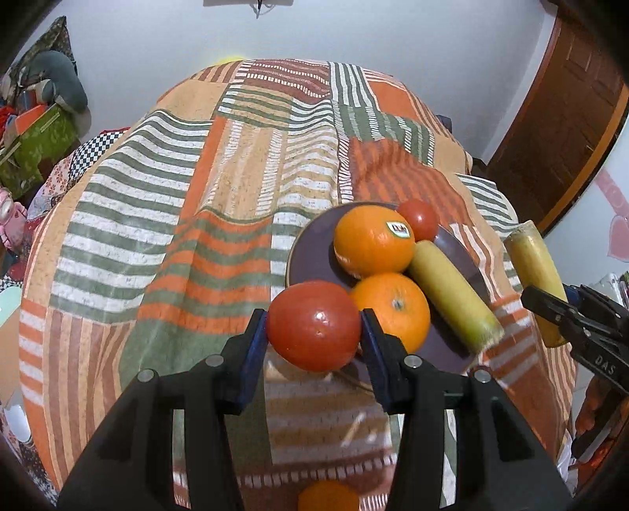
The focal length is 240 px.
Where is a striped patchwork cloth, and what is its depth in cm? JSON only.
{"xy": [156, 260], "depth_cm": 18.6}
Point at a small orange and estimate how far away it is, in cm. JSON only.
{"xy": [374, 240], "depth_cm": 16.8}
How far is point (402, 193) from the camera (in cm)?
27.9
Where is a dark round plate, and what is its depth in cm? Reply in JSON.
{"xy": [311, 260], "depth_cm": 19.7}
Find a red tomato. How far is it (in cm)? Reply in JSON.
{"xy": [313, 320], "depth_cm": 9.4}
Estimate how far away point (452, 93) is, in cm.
117.0
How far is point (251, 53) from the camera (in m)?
0.828
